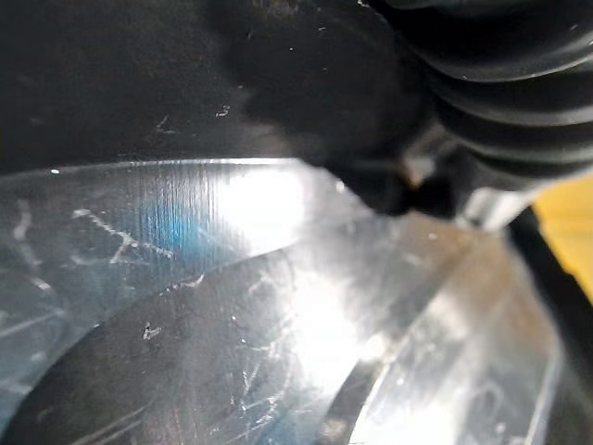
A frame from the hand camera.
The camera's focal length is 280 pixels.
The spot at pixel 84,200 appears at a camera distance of 61 millimeters.
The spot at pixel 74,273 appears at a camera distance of 60 millimeters.
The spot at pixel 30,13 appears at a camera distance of 40 millimeters.
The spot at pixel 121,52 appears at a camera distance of 63 millimeters.
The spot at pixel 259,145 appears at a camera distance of 79 millimeters.
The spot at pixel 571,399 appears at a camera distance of 136 millimeters.
